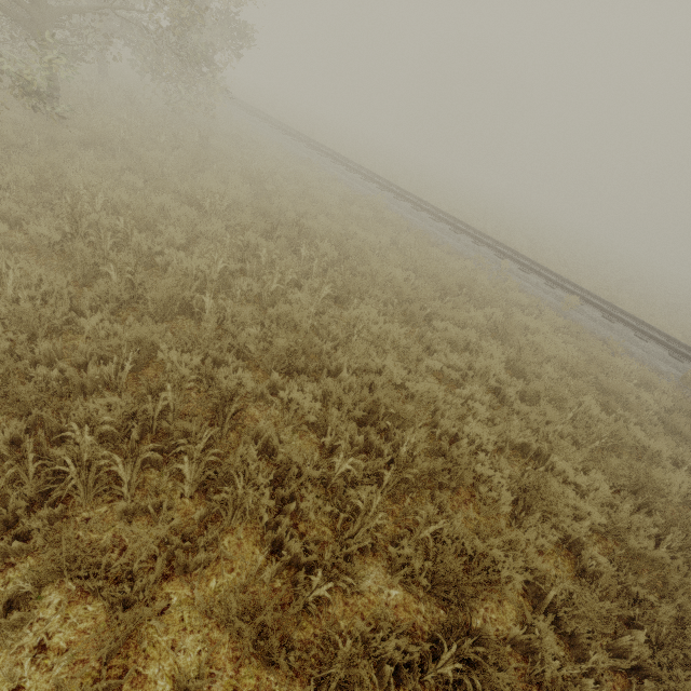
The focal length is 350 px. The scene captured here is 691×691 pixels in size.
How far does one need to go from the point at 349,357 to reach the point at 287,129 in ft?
71.0

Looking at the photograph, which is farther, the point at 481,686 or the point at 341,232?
the point at 341,232

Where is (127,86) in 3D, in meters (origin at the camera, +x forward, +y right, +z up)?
(14.57, -9.17, 10.90)

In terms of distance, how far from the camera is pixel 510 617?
3455 millimetres

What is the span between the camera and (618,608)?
3445 mm

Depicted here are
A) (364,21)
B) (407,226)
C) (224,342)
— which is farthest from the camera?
(364,21)

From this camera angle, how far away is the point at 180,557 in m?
2.66

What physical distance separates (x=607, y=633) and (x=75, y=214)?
857 centimetres

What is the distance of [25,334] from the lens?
368cm

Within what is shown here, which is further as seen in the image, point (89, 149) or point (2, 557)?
point (89, 149)

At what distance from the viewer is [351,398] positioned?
14.6 feet

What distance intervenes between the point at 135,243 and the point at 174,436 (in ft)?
12.5

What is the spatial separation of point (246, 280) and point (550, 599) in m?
6.04

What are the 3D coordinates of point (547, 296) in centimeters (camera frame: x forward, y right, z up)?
(1212, 710, 172)

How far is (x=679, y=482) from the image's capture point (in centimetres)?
544

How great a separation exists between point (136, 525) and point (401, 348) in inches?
170

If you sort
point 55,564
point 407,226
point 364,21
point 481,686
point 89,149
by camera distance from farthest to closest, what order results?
point 364,21 > point 407,226 > point 89,149 > point 55,564 > point 481,686

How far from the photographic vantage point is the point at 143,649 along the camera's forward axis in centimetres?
239

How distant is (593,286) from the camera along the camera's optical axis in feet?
57.0

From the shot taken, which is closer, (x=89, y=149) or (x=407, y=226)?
(x=89, y=149)

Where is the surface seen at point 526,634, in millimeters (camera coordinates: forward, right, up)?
(3248, 1700, -2715)

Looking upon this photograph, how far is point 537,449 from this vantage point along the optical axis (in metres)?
5.49
